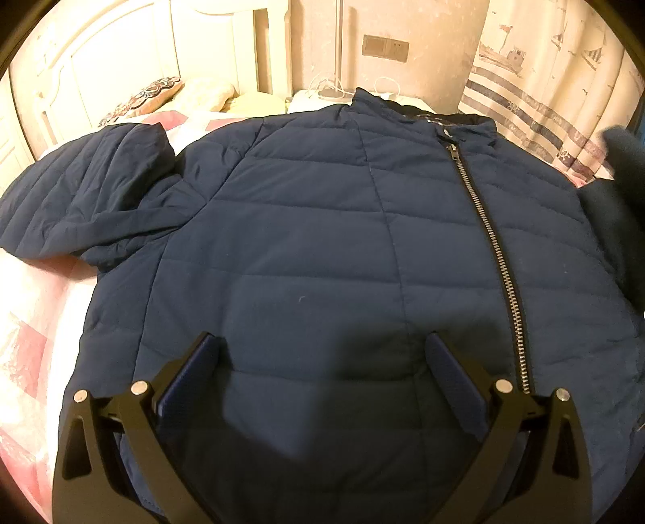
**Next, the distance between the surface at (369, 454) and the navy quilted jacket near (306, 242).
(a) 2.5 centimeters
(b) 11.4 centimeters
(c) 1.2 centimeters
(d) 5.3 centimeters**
b

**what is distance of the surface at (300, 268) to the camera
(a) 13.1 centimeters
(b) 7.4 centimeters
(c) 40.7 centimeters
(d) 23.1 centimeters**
a

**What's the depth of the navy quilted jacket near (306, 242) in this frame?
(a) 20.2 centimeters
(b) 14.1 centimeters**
b

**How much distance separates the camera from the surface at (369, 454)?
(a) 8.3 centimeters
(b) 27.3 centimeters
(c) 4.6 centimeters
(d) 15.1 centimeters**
a

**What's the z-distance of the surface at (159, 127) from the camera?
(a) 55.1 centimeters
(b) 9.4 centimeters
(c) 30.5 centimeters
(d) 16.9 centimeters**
d

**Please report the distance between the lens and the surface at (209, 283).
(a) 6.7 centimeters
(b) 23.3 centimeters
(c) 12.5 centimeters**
c

